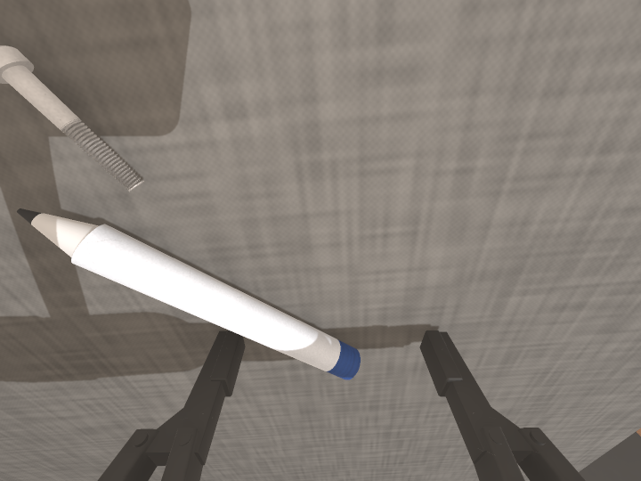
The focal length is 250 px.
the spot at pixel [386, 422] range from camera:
19 cm
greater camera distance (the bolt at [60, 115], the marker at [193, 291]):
the marker
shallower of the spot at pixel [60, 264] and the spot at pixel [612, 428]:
the spot at pixel [60, 264]
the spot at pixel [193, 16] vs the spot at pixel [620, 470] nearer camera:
the spot at pixel [193, 16]
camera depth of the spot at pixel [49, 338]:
13 cm
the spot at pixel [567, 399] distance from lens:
18 cm
